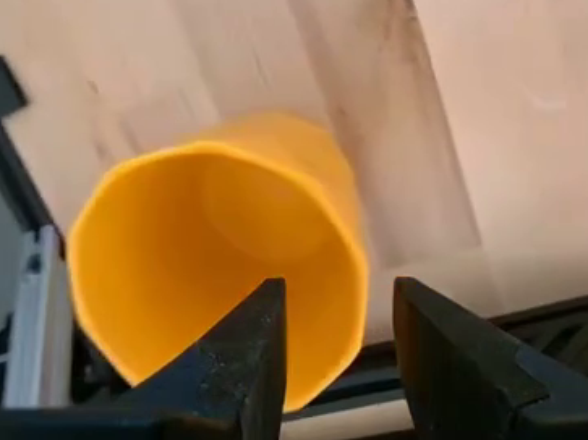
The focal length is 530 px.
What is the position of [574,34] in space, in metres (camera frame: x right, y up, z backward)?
(0.106, 0.070, -0.196)

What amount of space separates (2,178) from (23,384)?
0.096 metres

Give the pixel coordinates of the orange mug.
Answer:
[219,256]

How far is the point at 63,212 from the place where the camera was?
25.5cm

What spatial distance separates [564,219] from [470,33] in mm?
89

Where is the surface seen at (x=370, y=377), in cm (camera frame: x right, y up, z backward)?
(3.6, -7.4, -24.7)

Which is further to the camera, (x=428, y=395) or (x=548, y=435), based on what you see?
(x=428, y=395)

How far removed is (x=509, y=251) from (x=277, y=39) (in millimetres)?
135

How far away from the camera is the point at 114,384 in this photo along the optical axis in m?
0.267

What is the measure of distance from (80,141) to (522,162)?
0.194 meters

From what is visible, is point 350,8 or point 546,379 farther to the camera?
point 350,8

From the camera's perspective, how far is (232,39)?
214mm

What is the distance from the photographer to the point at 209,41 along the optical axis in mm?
215

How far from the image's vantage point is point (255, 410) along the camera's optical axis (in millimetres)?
69

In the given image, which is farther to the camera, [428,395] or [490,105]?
[490,105]

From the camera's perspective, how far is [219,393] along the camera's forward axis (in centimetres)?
6.1

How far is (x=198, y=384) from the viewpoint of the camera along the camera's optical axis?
0.063m

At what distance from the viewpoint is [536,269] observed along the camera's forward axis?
0.764ft
